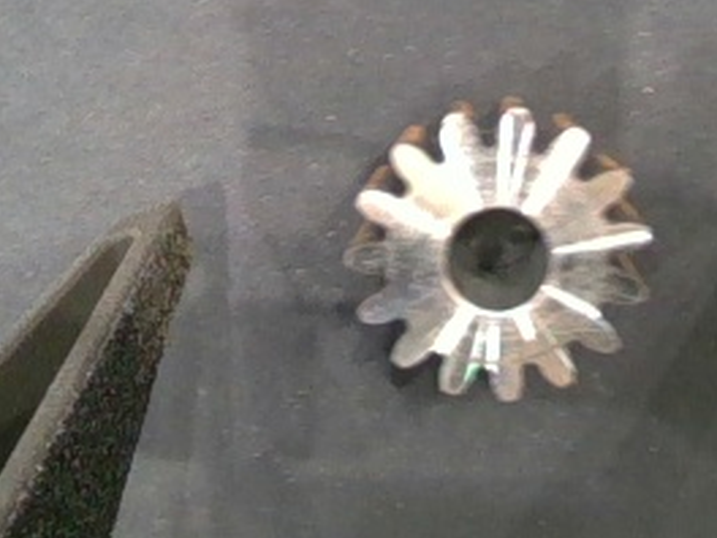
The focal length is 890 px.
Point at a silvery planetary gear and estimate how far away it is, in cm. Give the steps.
Position in the image: (479, 289)
Edges: (440, 358), (571, 123)
Apparent size = √((571 - 440)² + (358 - 123)²) = 269 px
Physical size ≈ 3.8 cm
Distance = focal length · physical size / apparent size = 890 · 3.8 / 269 = 12.6 cm
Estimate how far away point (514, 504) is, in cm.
16.2
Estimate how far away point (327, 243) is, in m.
0.15
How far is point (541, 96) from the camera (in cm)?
14.3
